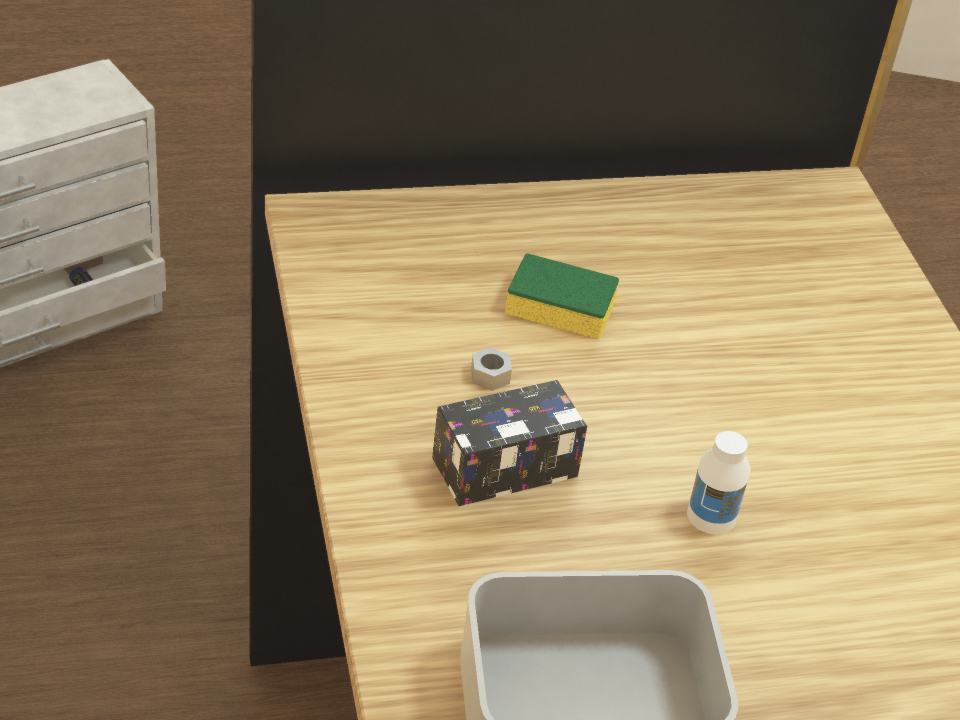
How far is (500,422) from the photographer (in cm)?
159.1

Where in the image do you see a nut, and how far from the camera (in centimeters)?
[492, 362], 174.6 centimeters

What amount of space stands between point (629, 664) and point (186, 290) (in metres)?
1.902

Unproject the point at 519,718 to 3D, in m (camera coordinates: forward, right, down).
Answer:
(1.424, 0.033, 0.301)

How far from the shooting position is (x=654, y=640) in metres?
1.500

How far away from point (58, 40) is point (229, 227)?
30.65 inches

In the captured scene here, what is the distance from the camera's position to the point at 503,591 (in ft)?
4.754

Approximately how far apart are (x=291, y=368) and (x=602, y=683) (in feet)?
2.761

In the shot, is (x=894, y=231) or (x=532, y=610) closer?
(x=532, y=610)

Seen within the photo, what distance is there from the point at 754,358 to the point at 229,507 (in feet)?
4.112

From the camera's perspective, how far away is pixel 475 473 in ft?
5.181

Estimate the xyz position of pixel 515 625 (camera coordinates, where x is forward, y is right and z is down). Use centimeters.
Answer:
(148.2, 3.1, 23.2)

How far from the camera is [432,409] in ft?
5.571

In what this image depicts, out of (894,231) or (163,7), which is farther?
(163,7)

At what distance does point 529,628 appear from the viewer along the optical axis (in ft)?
4.876

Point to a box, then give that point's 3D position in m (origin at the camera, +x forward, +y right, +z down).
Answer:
(508, 442), at (1.573, 0.026, 0.077)

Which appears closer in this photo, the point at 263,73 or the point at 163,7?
the point at 263,73

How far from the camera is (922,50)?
3996 mm

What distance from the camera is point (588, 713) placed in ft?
4.707
